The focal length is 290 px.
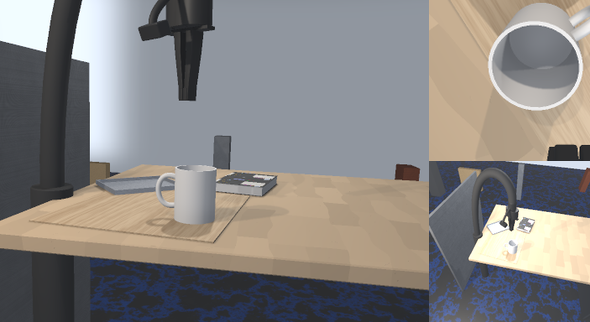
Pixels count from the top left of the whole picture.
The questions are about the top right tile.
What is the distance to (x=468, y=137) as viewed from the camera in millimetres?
392

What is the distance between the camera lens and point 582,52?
320 millimetres

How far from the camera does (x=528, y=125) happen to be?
371 mm

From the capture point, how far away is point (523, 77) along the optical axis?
30.0cm

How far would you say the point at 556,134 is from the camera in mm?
366
